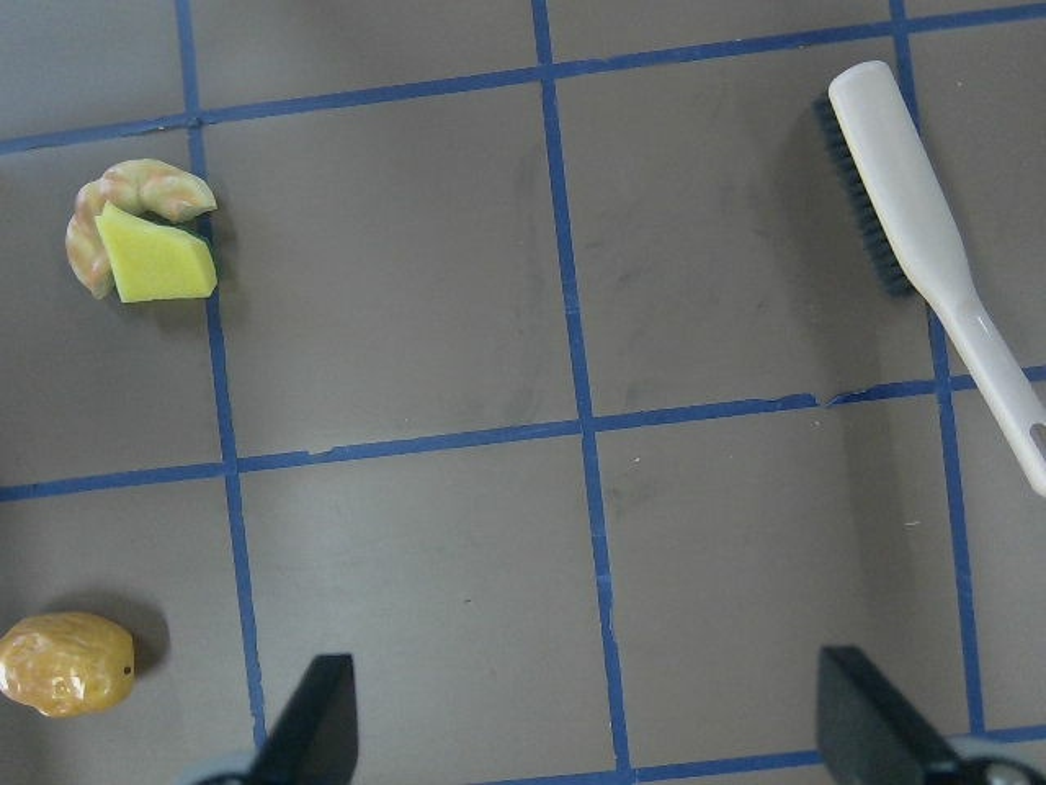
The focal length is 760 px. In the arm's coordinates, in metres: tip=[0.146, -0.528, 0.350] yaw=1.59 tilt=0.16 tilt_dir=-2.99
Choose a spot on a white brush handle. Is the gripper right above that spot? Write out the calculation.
White brush handle: at (899, 179)
Going straight down, the gripper lands at: (562, 510)
Gap right in the image ≈ 0.206 m
Gap up in the image ≈ 0.197 m
Image right, in the arm's axes = (cos(yaw), sin(yaw)) = (cos(1.59), sin(1.59)) = (-0.019, 1.000)
Image up, in the arm's axes = (-sin(yaw), cos(yaw)) = (-1.000, -0.019)
Move = gap right × image right + gap up × image up = 0.206 × (-0.019, 1.000) + 0.197 × (-1.000, -0.019) = (-0.201, 0.202) m
Goal = tip + move = (0.146, -0.528) + (-0.201, 0.202) = (-0.055, -0.326) m
Distance to move = √((-0.201)² + 0.202²) = 0.285 m
Lined up (within 0.02 m)? 0.285 ≥ 0.02, so no
